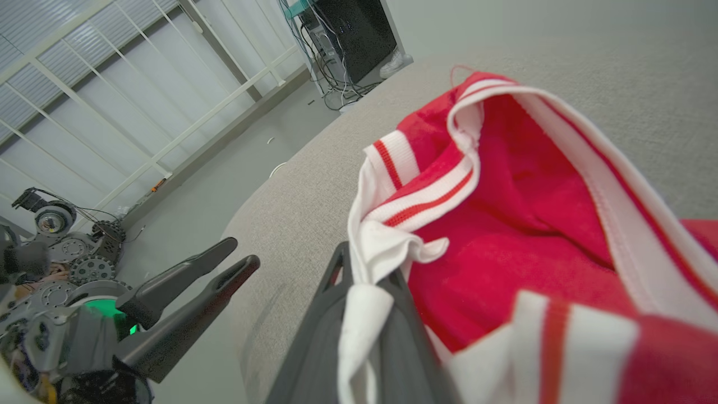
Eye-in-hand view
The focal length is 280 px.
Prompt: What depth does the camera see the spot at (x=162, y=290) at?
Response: 16.7 centimeters

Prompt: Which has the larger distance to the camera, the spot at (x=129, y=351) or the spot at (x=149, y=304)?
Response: The spot at (x=149, y=304)

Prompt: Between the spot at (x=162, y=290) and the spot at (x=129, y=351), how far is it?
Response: 4.9 centimeters

